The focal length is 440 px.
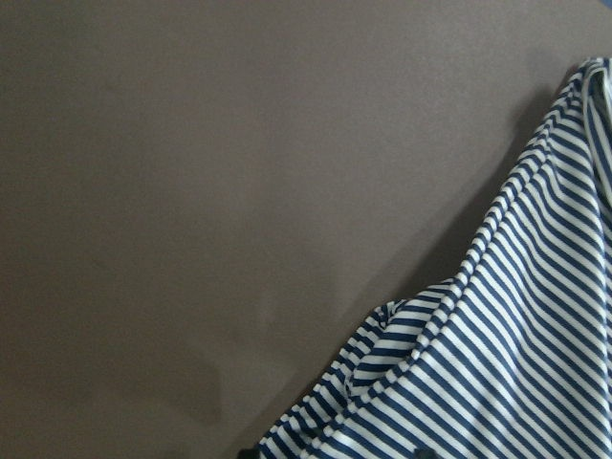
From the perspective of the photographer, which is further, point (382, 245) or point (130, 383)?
point (382, 245)

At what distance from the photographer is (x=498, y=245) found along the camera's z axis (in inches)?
7.75

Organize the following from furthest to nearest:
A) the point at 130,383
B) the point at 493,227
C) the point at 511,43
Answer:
the point at 511,43
the point at 493,227
the point at 130,383

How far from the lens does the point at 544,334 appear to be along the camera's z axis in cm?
20.7

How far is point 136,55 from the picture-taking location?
17.2 cm

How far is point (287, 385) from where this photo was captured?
18.6 centimetres

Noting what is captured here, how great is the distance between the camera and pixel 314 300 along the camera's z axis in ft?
0.622

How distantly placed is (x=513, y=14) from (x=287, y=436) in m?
0.223

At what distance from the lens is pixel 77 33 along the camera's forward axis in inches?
6.57

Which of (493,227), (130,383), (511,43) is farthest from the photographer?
(511,43)

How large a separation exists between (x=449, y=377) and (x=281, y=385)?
0.070m

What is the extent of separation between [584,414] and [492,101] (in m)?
0.152

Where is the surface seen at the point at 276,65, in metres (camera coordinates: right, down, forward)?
(-0.012, -0.070, 0.187)

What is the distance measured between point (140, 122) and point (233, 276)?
0.070 meters

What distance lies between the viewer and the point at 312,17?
191 mm

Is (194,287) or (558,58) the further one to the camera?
(558,58)

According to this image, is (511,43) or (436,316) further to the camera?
(511,43)

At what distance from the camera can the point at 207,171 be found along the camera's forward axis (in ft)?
0.586

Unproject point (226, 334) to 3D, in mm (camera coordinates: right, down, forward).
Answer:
(-32, 41, 180)

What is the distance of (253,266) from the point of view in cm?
18.3

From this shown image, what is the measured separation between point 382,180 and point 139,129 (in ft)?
0.339

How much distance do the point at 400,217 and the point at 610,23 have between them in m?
0.163

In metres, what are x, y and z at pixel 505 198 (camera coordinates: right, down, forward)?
(0.090, -0.015, 0.202)
